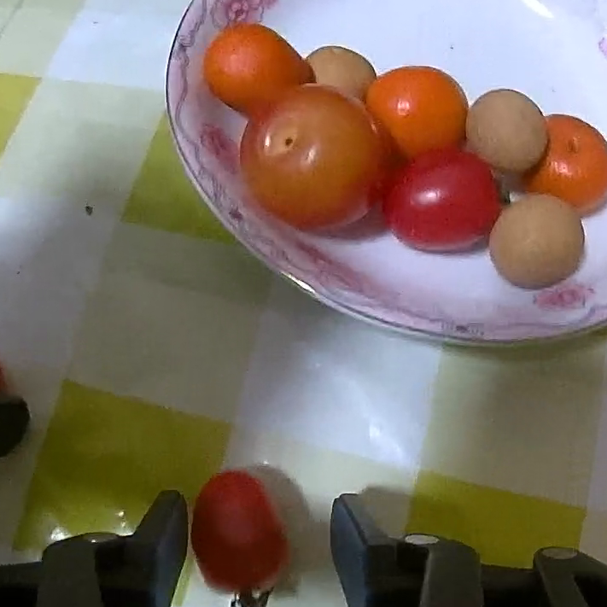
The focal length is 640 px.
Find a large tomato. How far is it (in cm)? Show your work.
Location: (316, 159)
Edges: (258, 204), (371, 118)
Apparent size = √((371 − 258)² + (204 − 118)²) = 142 px
True size ≈ 3.9 cm
Depth = focal length × true size ÷ apparent size = 640 × 3.9 ÷ 142 = 17.6 cm
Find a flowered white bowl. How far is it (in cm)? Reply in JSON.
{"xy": [481, 1], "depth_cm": 21.1}
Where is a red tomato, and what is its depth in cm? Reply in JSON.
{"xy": [444, 201], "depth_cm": 16.9}
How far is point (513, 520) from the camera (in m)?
0.174
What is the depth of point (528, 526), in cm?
17.3
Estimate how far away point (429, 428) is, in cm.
18.3
